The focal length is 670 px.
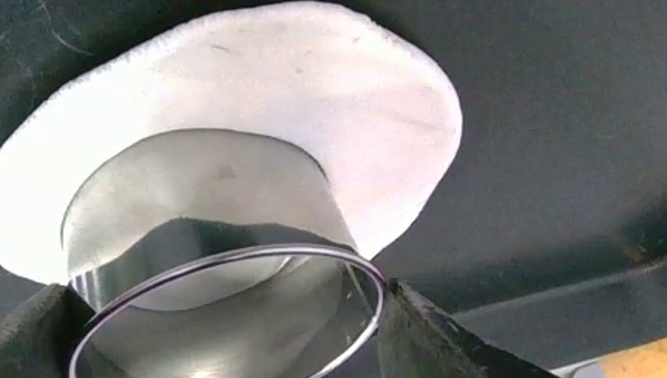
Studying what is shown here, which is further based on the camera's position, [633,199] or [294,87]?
[633,199]

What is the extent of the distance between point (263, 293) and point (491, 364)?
0.078 metres

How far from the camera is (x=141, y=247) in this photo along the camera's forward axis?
0.119 metres

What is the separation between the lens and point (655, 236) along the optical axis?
0.260m

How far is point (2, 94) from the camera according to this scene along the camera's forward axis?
112 mm

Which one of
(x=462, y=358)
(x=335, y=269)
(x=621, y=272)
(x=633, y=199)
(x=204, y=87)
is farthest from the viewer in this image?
(x=621, y=272)

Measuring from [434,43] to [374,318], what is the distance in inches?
2.34

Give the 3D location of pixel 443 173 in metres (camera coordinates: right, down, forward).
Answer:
(0.028, -0.004, 0.182)

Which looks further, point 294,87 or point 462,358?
point 294,87

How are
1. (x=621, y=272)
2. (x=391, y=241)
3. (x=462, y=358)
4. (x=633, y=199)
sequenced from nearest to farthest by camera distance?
(x=462, y=358) < (x=391, y=241) < (x=633, y=199) < (x=621, y=272)

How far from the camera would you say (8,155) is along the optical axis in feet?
0.389

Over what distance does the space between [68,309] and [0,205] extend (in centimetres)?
2.7

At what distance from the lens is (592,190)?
0.217m

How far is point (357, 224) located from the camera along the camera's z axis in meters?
0.175

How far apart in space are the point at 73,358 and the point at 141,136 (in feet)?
0.149

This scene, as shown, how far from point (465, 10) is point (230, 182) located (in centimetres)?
5.8

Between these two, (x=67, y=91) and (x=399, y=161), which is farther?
(x=399, y=161)

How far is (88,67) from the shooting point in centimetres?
11.5

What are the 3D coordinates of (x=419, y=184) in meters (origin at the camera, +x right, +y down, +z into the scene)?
(0.020, -0.001, 0.171)

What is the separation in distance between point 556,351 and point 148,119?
194 mm

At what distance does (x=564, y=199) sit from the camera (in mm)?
216

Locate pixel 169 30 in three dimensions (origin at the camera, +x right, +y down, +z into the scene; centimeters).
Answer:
(-2.9, -2.8, 11.5)

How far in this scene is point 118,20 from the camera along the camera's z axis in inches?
4.34
